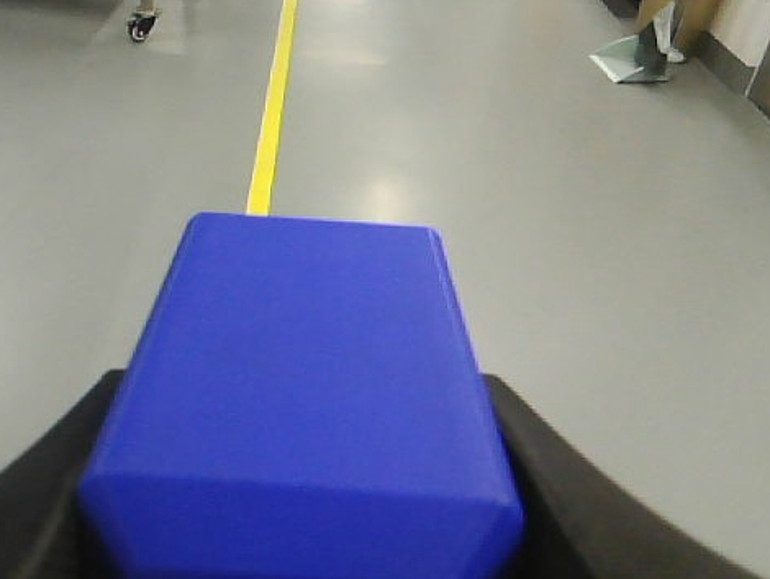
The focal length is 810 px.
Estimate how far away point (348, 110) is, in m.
2.533
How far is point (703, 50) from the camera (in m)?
3.191
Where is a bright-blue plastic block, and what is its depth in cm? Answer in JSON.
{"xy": [297, 486], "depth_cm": 8.4}
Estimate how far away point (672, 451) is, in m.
1.493
